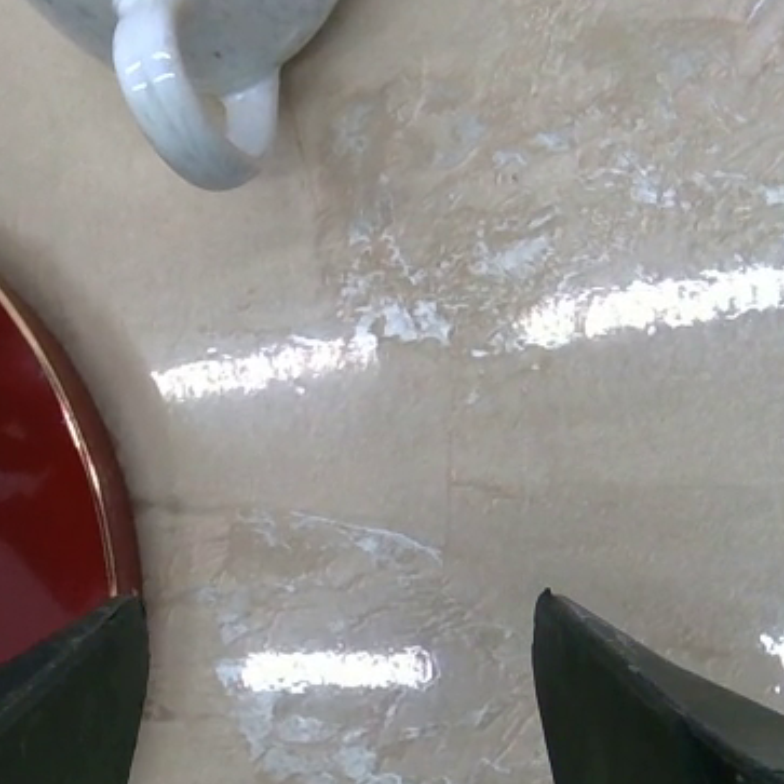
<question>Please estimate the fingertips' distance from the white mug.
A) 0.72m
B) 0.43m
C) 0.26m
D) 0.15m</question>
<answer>D)</answer>
